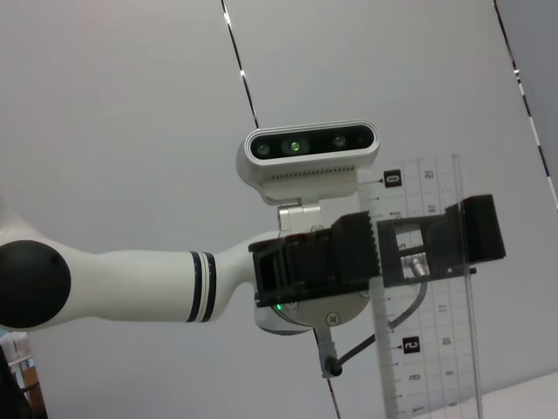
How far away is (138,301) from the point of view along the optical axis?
41.8 centimetres

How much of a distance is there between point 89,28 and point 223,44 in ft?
0.614

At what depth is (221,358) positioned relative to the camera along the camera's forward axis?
72.8cm

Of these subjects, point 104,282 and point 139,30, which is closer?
point 104,282

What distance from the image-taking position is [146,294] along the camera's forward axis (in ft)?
1.380

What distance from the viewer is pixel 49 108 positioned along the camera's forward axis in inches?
28.95

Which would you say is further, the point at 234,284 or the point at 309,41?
the point at 309,41

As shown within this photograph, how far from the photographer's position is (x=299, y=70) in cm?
77.9

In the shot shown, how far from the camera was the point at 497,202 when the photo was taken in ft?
2.580

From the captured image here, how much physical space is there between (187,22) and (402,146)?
0.360 m

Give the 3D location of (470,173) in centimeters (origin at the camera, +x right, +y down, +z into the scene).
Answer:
(27.5, -5.6, 78.7)

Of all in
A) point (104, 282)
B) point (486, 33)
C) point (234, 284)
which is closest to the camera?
point (104, 282)

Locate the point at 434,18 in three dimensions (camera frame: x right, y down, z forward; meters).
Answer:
(0.225, -0.288, 0.799)

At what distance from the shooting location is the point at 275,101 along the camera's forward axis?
2.537 feet

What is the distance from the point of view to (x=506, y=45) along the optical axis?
0.801 metres

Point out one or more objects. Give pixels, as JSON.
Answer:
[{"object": "ruler", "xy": [427, 350]}]

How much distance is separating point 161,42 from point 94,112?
13.7 centimetres

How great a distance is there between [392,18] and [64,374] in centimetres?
68.4
